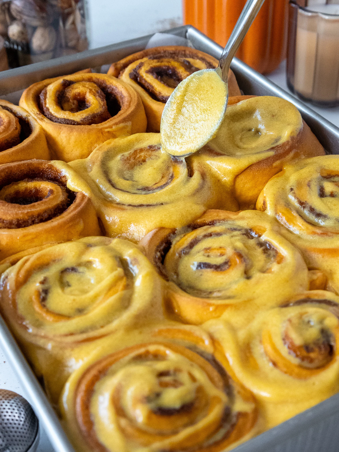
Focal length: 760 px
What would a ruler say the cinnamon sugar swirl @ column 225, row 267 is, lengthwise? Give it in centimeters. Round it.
I'd say 8 cm.
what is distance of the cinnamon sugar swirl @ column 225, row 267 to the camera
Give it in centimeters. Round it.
About 38 cm.
